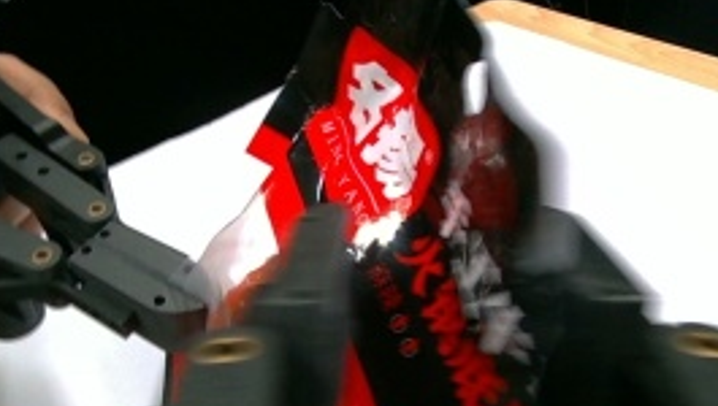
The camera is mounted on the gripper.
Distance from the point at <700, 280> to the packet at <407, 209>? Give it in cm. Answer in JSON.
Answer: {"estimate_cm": 26}
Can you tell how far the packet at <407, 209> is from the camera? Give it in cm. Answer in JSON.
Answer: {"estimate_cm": 10}
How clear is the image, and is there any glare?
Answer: It's somewhat blurry, with bright glare on the shiny plastic.
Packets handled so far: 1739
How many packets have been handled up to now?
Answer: So far, 1739 packets have been handled.
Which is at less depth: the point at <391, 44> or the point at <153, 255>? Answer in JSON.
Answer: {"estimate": "point at <391, 44>"}
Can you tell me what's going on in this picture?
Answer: Dark gripper jaws are at a shiny black and red packet with Chinese lettering, above a white surface, with another dark mechanical gripper and part of a hand at the left.
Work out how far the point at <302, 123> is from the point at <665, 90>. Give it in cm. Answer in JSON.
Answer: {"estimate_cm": 37}
